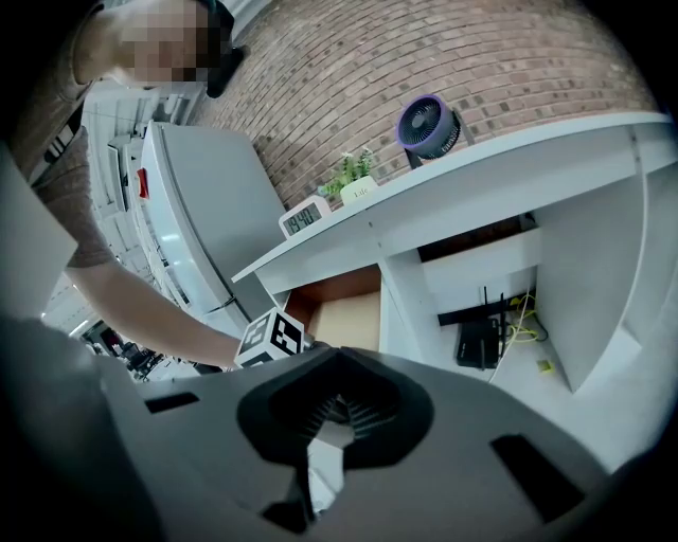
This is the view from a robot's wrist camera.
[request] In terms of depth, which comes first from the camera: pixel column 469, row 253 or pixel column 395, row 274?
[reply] Pixel column 395, row 274.
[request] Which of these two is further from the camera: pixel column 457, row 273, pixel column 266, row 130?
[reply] Pixel column 266, row 130.
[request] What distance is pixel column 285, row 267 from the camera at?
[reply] 32.1 centimeters.
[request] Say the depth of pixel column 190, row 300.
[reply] 66.2 centimeters.
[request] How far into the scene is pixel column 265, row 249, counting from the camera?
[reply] 65.5 centimeters.
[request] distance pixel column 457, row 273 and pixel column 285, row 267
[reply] 66.7 centimeters.
